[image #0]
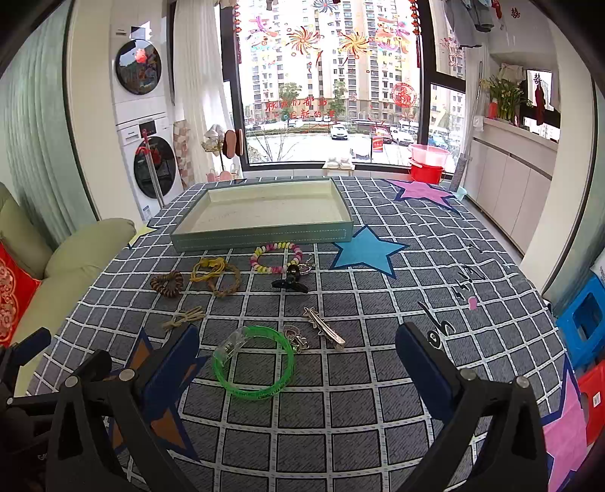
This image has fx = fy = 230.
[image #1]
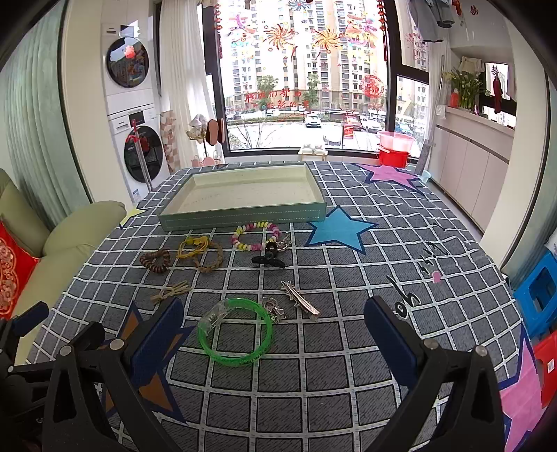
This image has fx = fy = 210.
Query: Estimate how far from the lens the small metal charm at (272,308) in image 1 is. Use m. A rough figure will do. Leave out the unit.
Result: 0.2
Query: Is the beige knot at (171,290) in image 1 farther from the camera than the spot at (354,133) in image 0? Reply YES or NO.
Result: NO.
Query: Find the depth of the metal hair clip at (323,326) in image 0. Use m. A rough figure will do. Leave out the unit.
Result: 0.2
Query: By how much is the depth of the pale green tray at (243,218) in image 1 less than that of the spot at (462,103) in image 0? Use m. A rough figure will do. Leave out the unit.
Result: 1.1
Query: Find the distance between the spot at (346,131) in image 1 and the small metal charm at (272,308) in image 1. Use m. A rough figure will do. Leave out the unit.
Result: 2.2
